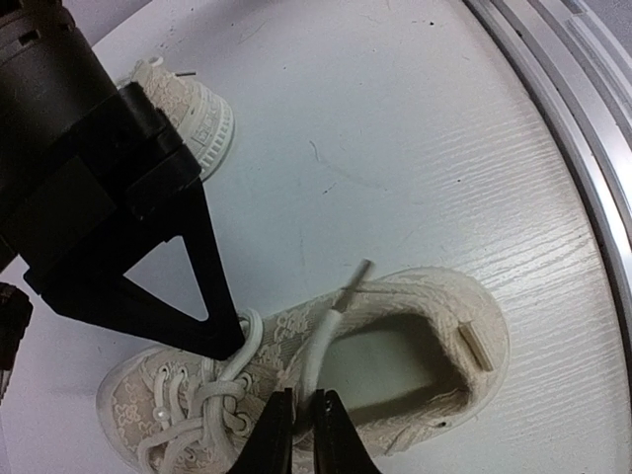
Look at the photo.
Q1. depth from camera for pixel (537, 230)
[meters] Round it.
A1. 0.15

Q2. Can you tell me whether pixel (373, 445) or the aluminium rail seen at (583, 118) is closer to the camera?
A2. pixel (373, 445)

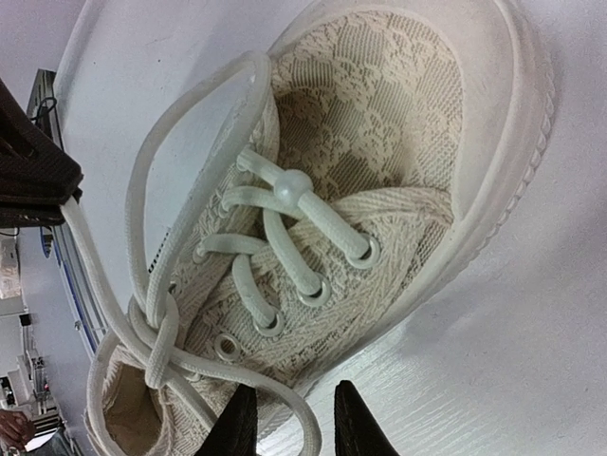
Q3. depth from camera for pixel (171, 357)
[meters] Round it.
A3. 0.08

